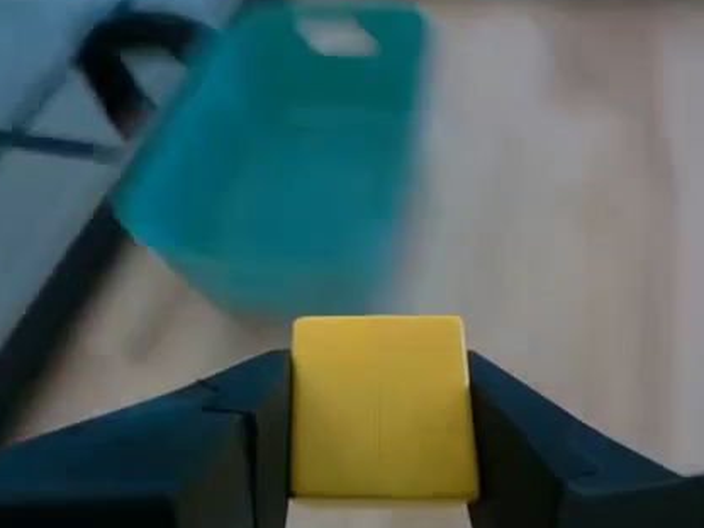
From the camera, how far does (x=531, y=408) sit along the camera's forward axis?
8.0 cm

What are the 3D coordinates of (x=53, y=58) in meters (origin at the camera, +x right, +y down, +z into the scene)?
(-1.017, -0.698, 1.820)

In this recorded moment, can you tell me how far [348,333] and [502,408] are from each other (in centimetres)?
2.8

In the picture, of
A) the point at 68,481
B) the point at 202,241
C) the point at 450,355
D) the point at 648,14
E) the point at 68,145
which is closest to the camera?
the point at 68,481

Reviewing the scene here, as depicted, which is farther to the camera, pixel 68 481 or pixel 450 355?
pixel 450 355

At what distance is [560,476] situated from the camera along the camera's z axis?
0.062 meters

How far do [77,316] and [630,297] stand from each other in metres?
0.236

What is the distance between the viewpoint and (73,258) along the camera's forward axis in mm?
248

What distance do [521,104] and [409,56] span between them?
0.205ft

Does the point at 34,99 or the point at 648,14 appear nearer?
the point at 648,14

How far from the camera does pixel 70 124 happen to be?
1617 mm

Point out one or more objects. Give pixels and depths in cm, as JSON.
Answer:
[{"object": "teal bin", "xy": [296, 145], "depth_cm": 28.8}, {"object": "yellow block", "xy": [382, 406], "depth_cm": 8.8}]

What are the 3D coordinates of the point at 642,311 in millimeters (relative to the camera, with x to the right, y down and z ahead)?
(110, 18, 215)

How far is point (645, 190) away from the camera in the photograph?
24.6 centimetres

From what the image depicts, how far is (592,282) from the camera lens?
0.224m

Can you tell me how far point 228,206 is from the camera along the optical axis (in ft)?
0.853

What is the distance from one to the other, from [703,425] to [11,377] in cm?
26.1

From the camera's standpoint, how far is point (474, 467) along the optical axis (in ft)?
0.277
